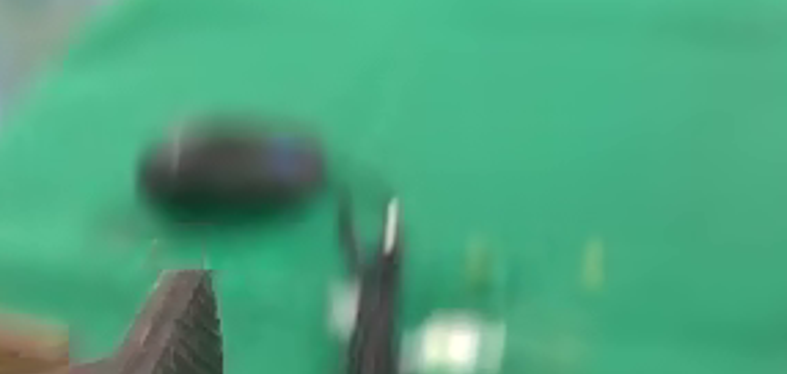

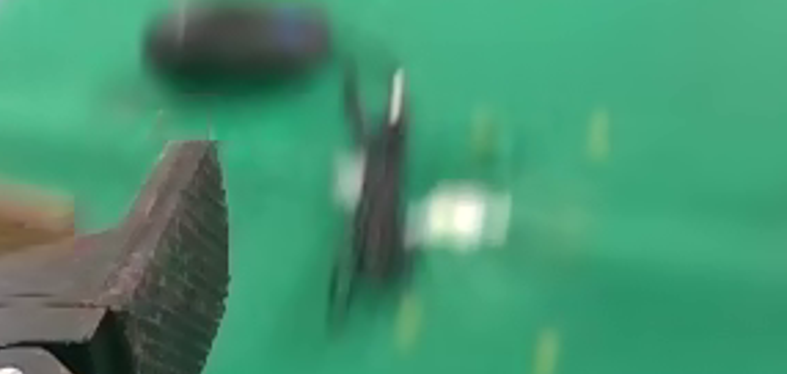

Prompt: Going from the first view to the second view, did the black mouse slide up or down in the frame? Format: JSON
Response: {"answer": "up"}

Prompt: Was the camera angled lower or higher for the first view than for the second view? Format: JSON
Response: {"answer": "higher"}

